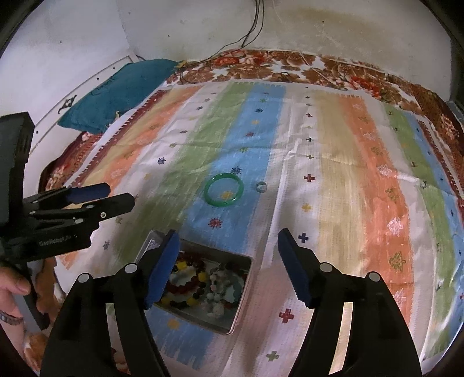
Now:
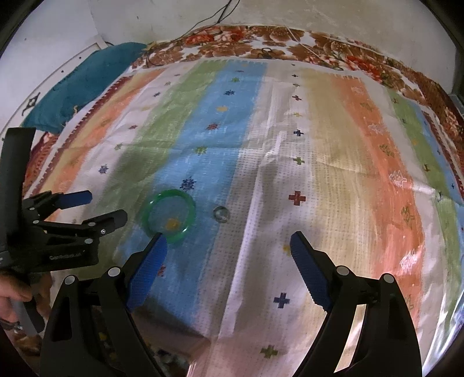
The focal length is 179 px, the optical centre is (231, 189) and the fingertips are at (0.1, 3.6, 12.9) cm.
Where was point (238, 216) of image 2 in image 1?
[272, 188]
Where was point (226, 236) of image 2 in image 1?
[265, 200]
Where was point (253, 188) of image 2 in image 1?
[281, 172]
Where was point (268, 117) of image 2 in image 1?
[289, 128]
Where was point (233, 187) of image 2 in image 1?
[268, 172]
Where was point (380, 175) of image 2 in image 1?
[368, 166]
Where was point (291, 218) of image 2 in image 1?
[306, 189]
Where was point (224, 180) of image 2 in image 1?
[262, 168]
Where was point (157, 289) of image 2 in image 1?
[215, 237]
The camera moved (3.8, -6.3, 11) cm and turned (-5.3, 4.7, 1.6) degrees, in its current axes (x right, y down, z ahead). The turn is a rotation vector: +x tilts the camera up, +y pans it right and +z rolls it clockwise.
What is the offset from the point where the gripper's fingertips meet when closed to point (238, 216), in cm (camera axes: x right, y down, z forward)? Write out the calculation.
Match in image 1: (272, 188)
Lens distortion: small
Without the rotation = (272, 188) rotated by (5.3, -4.7, -1.6) degrees = (257, 171)
Parallax in y = 171 - 216 = -45 px
Pixels from centre = 171 - 189 = -18 px
Depth = (focal length · move down - pixels from centre · move ahead) / parallax = (179 · (-6.3) - (-18) · 11) / (-45) = (-1127.7 - (-198)) / (-45) = -929.7 / (-45) = 20.7 cm
Right of the camera = (x - centre x) · depth / focal length = (238 - 231) · 20.7 / 179 = 0.8 cm
Down from the camera = (y - centre y) · depth / focal length = (216 - 189) · 20.7 / 179 = 3.1 cm
Offset = (right, down, depth) - fingertips = (0.8, 3.1, 20.7) - (0.1, 3.6, 12.9) = (0.7, -0.5, 7.8) cm
Would the fingertips close on that exact spot? no
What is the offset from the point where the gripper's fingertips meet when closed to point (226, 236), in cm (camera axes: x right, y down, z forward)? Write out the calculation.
Match in image 1: (265, 200)
Lens distortion: small
Without the rotation = (265, 200) rotated by (5.3, -4.7, -1.6) degrees = (250, 183)
Parallax in y = 183 - 236 = -53 px
Pixels from centre = 183 - 189 = -6 px
Depth = (focal length · move down - pixels from centre · move ahead) / parallax = (179 · (-6.3) - (-6) · 11) / (-53) = (-1127.7 - (-66)) / (-53) = -1061.7 / (-53) = 20.0 cm
Right of the camera ≈ -0.6 cm
Down from the camera ≈ 5.4 cm
Offset = (right, down, depth) - fingertips = (-0.6, 5.4, 20.0) - (0.1, 3.6, 12.9) = (-0.7, 1.8, 7.1) cm
Would the fingertips close on that exact spot? no
